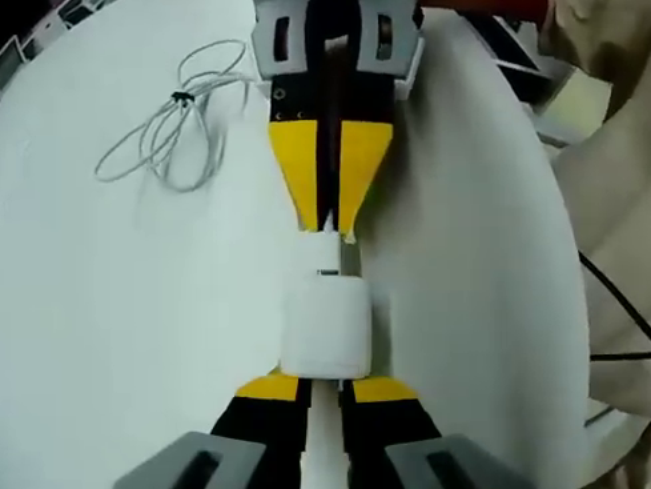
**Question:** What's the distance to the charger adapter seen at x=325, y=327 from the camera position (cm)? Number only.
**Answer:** 10.4

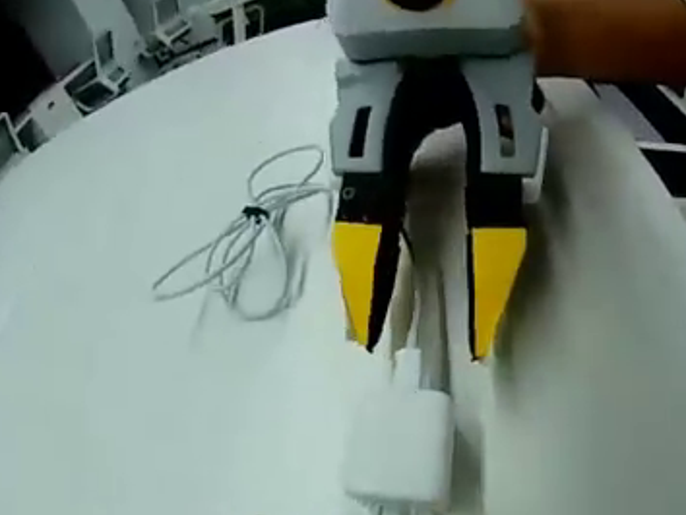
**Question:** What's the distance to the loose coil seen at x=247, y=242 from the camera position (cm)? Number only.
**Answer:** 26.0

